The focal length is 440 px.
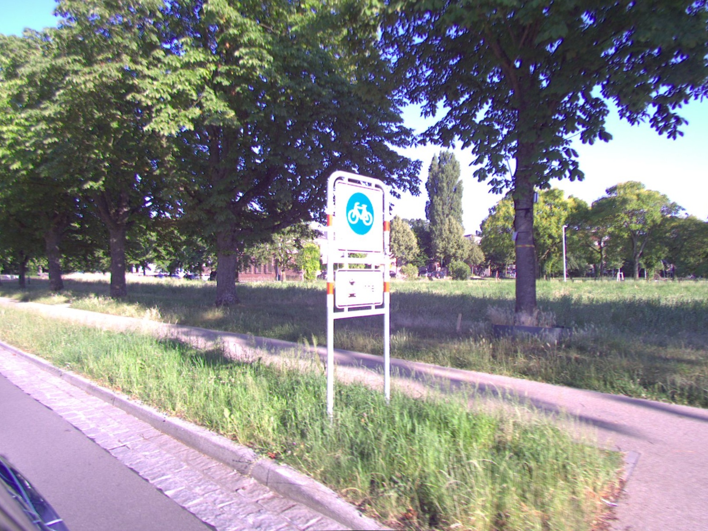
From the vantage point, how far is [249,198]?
1464 cm

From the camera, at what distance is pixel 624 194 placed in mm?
32532

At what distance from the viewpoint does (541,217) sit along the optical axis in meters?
35.6

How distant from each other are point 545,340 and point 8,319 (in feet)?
50.9

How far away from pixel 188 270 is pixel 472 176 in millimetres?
63342

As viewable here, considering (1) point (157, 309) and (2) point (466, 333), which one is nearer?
(2) point (466, 333)

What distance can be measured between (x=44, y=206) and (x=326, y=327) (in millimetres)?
20957

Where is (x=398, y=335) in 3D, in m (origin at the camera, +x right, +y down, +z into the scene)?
(0.94, 1.40, 9.14)

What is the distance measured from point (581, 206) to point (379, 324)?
31.4 metres

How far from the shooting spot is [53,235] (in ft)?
91.0

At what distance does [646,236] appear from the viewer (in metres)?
34.2

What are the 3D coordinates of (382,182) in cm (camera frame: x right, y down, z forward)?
(98, -271, 1484)

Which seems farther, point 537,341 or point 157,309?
point 157,309

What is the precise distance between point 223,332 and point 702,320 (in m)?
11.5

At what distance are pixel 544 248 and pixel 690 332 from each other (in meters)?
36.2

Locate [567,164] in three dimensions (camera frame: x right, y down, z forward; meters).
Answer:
(3.86, -1.77, 7.87)

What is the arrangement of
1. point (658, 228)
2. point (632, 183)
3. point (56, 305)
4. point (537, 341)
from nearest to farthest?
point (537, 341) < point (56, 305) < point (632, 183) < point (658, 228)

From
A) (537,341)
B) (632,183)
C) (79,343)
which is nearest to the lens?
(537,341)

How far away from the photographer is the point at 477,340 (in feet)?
25.7

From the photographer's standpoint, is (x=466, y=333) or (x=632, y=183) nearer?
(x=466, y=333)

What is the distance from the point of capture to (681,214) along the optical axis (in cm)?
3221

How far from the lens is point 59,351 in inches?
333

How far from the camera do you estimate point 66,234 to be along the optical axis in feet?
94.2
